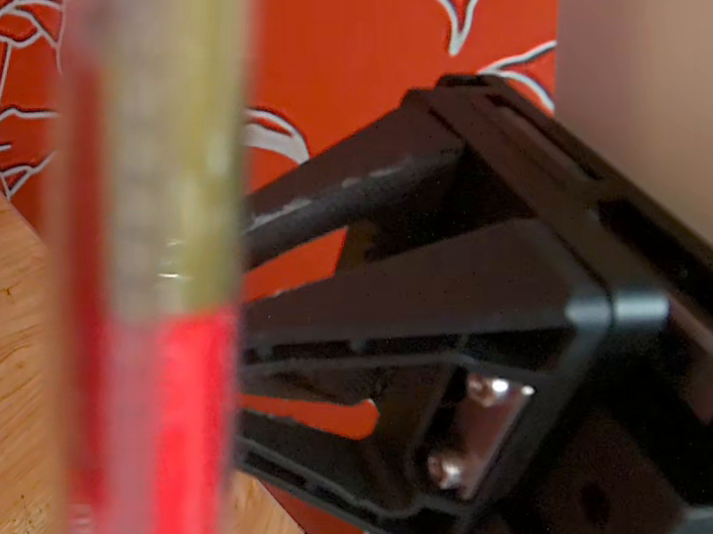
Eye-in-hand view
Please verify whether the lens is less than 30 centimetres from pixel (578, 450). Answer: Yes
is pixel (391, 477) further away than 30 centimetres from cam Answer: No
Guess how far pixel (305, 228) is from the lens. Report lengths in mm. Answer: The camera is 137 millimetres from pixel (305, 228).
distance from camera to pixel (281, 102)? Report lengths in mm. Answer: 661 millimetres.
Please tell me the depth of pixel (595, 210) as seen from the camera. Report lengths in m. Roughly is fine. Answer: Pixel (595, 210) sits about 0.14 metres away.
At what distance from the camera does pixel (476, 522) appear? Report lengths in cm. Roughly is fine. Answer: Estimated at 14 centimetres.
